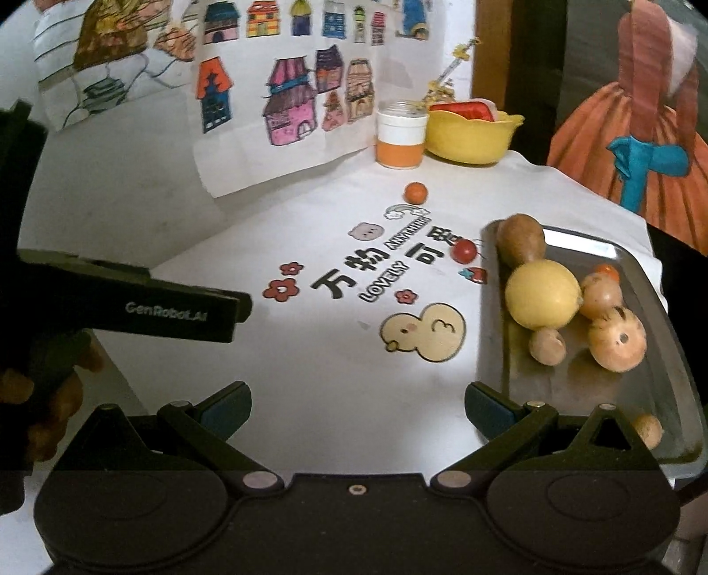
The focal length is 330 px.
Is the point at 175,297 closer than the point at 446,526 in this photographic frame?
No

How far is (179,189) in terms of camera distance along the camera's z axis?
0.958 feet

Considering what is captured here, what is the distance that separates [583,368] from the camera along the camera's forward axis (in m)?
0.213

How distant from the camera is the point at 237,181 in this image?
329 millimetres

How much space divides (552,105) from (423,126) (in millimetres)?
508

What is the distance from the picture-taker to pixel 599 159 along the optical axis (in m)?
0.648

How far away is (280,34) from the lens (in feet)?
0.883

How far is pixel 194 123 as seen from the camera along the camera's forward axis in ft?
0.879

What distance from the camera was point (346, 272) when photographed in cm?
30.1

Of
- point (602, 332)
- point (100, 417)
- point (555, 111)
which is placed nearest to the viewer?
point (100, 417)

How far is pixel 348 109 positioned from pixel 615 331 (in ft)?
1.408

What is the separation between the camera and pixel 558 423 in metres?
0.077

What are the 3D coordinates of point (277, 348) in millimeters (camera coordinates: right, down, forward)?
(-59, 31, 234)

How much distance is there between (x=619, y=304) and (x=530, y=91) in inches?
29.40

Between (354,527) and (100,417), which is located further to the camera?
(100,417)

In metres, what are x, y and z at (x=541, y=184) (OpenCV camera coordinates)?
(0.332, -0.220, 0.503)

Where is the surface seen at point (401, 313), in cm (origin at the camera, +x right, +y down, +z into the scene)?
(3.4, 0.6, 26.2)

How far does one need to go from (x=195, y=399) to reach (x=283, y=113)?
32.7cm

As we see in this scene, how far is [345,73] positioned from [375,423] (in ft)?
1.428

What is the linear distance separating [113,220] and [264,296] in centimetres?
17.4

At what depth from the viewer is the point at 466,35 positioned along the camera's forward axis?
1.660 ft

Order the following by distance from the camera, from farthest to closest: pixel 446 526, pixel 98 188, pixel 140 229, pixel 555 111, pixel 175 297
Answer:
1. pixel 555 111
2. pixel 140 229
3. pixel 98 188
4. pixel 175 297
5. pixel 446 526

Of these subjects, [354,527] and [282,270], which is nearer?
[354,527]
